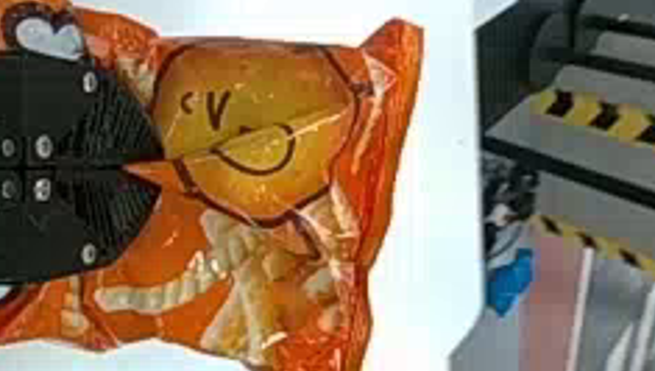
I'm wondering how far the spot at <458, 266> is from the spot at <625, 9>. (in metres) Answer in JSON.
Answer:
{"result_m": 2.777}
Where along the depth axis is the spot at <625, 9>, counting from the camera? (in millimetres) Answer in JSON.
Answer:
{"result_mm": 2957}
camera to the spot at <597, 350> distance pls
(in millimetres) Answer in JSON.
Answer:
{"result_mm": 5193}
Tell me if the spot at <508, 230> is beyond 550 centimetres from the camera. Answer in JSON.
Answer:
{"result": false}
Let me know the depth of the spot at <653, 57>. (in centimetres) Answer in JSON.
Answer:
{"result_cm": 279.1}
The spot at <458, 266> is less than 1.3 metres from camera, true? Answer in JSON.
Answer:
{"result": true}
